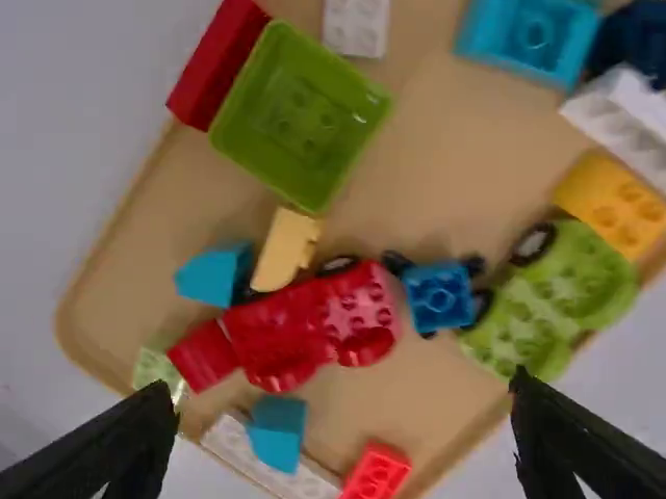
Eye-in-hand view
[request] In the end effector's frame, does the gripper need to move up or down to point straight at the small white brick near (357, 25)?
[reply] up
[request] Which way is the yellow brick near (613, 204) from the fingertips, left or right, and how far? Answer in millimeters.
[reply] right 141 mm
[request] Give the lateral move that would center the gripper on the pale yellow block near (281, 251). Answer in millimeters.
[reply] left 32 mm
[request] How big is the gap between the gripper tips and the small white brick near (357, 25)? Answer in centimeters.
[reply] approximately 18.9 cm
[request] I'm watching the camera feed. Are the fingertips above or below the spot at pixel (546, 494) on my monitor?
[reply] above
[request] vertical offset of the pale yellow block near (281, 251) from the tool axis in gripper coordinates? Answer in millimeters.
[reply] down 21 mm
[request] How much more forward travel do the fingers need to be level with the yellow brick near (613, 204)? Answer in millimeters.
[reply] approximately 129 mm
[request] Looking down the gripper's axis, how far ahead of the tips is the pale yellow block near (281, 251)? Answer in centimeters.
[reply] approximately 12.4 cm
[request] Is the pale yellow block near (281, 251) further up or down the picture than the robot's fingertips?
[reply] up
